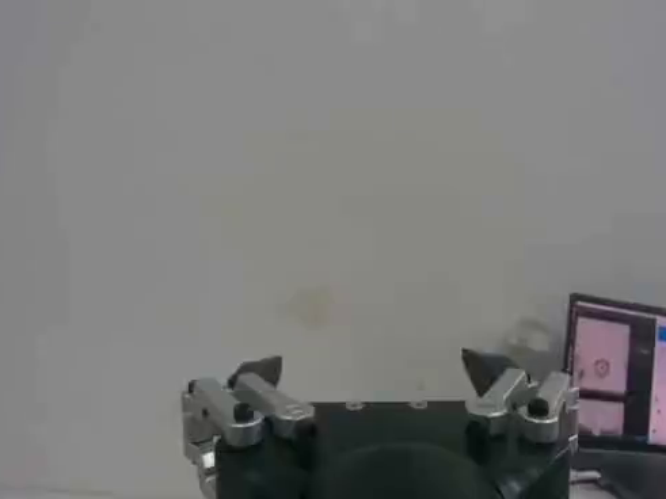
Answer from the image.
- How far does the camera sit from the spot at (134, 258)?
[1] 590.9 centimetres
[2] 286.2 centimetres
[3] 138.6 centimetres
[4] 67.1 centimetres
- 4
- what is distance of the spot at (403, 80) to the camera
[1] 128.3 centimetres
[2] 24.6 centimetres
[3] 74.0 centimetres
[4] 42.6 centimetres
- 3
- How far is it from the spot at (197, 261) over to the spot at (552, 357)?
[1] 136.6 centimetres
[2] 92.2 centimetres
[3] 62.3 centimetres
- 3
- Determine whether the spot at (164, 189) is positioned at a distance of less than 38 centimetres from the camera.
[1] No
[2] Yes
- 1
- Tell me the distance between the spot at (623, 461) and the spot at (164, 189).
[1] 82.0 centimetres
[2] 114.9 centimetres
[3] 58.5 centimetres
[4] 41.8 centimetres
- 1
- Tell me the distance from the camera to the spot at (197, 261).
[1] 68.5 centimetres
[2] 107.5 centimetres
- 1
